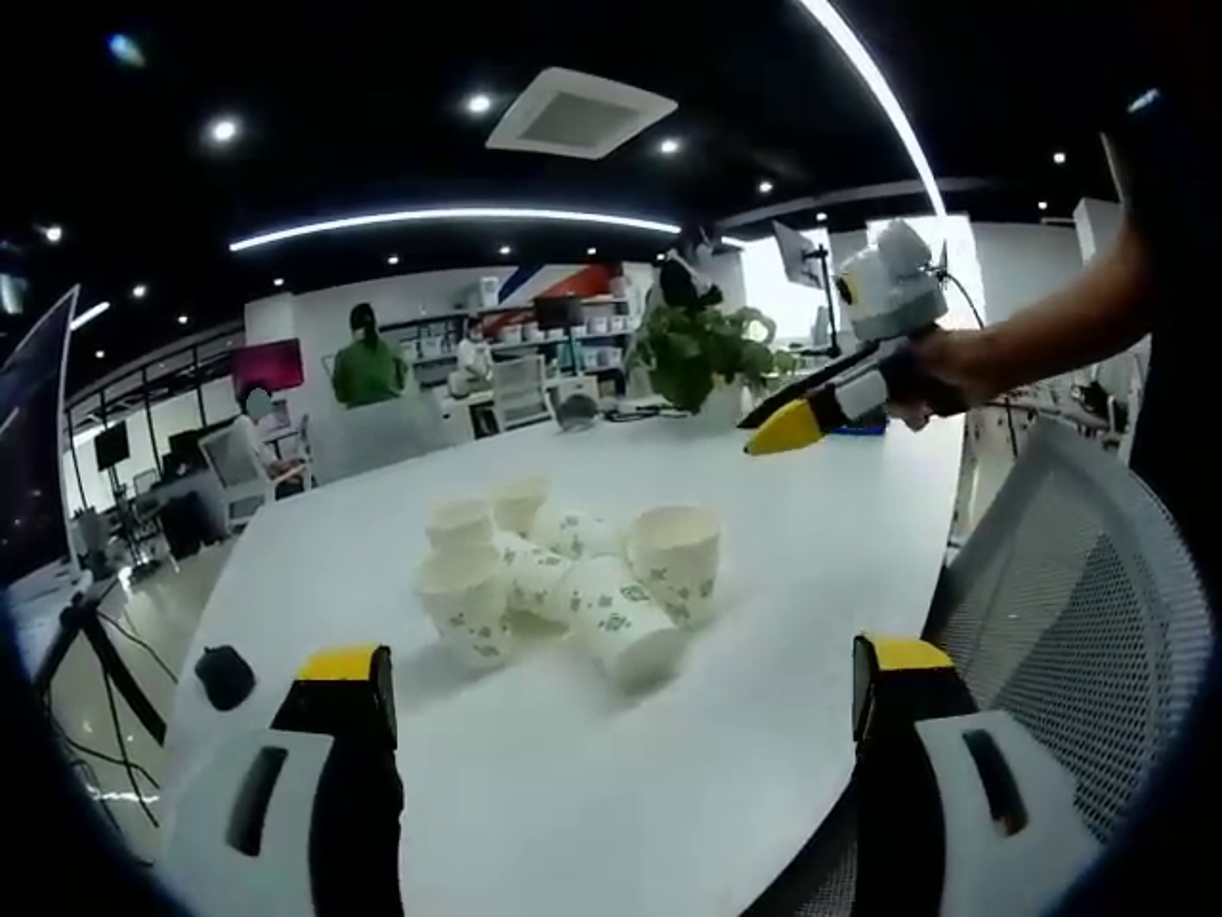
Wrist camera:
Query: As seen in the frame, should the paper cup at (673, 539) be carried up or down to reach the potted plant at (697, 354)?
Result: up
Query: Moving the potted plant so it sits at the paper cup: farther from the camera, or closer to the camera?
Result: closer
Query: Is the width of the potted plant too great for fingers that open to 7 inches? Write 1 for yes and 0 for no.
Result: 1
